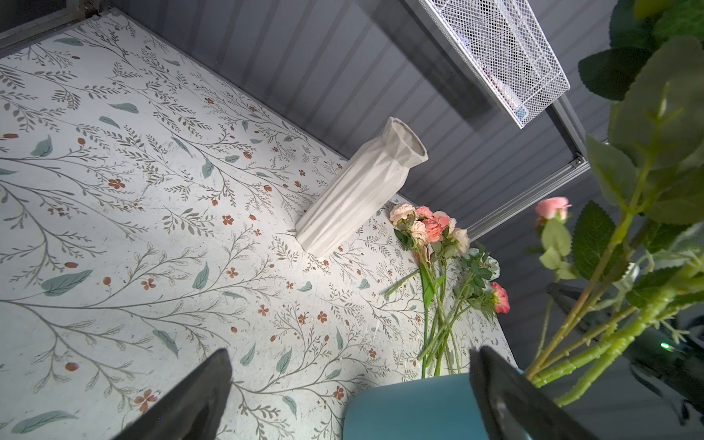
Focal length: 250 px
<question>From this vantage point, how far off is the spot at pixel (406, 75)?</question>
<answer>594 mm.</answer>
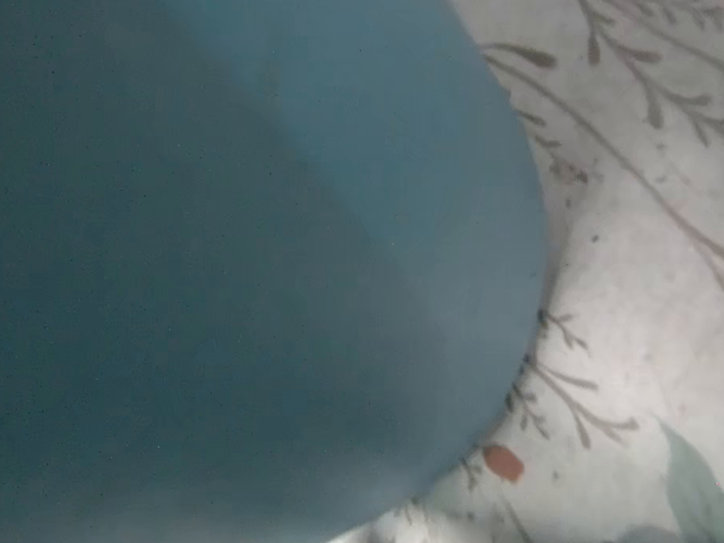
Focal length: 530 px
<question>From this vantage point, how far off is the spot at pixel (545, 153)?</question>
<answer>105 mm.</answer>
